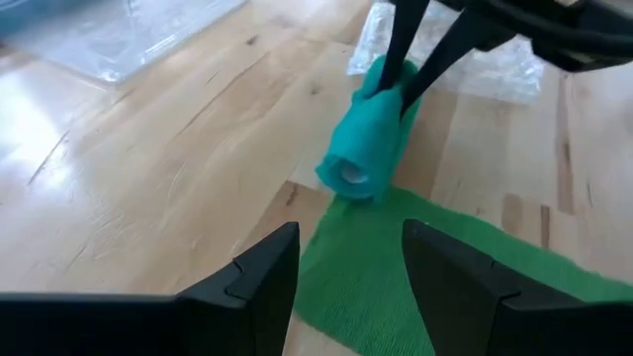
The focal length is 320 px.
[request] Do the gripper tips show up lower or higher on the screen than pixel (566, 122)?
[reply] lower
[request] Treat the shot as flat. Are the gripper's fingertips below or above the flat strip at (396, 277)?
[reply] above
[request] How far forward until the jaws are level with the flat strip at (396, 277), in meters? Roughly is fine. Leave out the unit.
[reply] 0.04
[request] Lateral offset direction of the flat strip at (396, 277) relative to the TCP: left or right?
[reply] right
